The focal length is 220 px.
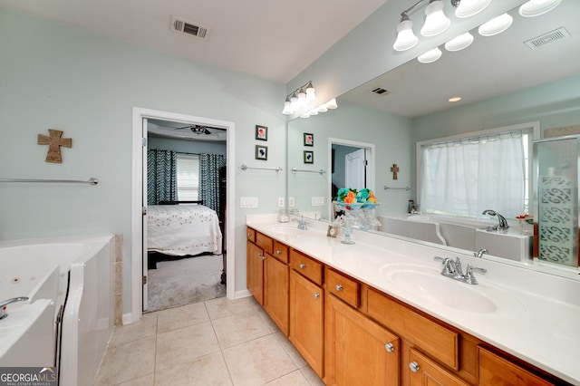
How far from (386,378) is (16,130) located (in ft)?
9.58

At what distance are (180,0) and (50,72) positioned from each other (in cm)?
126

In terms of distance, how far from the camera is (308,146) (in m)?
2.52

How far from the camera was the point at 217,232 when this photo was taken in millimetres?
4055

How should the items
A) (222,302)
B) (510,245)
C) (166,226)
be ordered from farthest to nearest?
(166,226), (222,302), (510,245)

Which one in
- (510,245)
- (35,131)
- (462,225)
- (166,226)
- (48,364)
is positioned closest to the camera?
(48,364)

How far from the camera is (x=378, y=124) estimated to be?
1.71 m

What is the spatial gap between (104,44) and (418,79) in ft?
8.59

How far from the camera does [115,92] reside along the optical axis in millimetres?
2020

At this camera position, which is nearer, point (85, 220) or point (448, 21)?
point (448, 21)

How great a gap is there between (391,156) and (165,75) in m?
2.26

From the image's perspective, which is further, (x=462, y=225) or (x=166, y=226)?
(x=166, y=226)

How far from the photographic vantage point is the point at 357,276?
104 centimetres

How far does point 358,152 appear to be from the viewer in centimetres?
187

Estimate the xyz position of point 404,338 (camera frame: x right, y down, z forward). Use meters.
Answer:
(0.44, 0.56, 0.85)

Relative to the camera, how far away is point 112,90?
2.01m

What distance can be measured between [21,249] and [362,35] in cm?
297

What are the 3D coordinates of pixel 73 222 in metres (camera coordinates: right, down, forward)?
(-1.84, 0.25, 1.88)

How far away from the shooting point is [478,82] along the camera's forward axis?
1140 millimetres

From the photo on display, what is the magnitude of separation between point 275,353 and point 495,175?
1823 mm

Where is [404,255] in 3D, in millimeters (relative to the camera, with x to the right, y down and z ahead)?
(722, 391, 1394)

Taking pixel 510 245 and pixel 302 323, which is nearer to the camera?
pixel 510 245

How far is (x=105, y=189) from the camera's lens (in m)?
1.98
